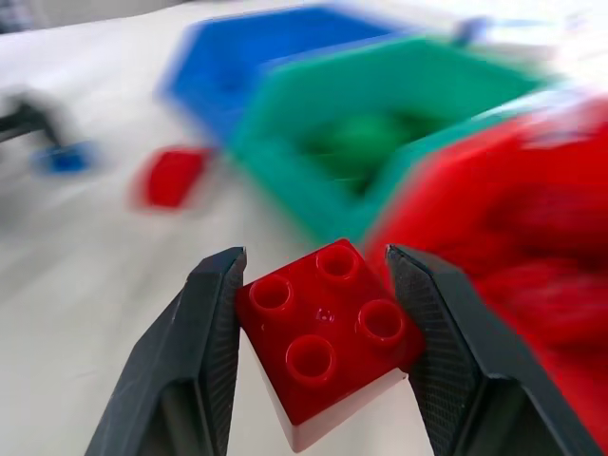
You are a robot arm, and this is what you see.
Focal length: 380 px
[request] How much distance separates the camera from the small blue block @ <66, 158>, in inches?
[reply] 10.8 inches
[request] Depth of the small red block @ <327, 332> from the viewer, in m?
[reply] 0.079 metres
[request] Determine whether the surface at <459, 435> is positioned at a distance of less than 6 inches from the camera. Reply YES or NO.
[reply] YES
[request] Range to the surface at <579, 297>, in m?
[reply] 0.169 metres
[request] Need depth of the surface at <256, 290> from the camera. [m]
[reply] 0.085 metres
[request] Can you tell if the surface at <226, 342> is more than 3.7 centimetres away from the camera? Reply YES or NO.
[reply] YES
